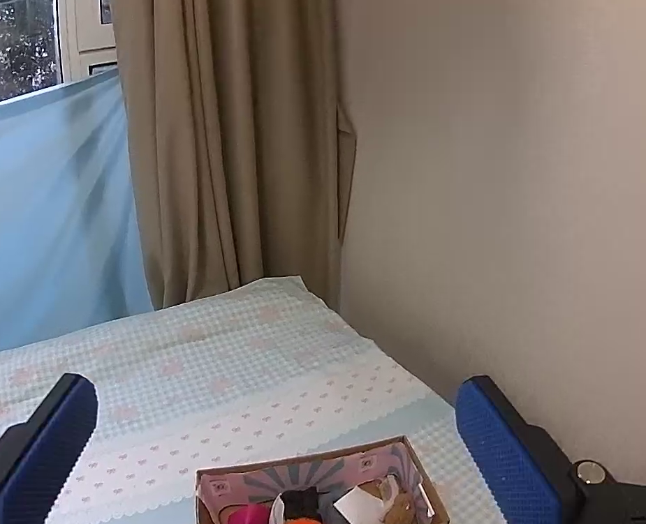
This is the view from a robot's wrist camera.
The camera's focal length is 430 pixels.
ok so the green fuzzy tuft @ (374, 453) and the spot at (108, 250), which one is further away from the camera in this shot not in view
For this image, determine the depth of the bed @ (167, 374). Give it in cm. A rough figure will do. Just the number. 84
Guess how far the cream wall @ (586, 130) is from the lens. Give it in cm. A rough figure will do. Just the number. 56
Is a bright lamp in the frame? no
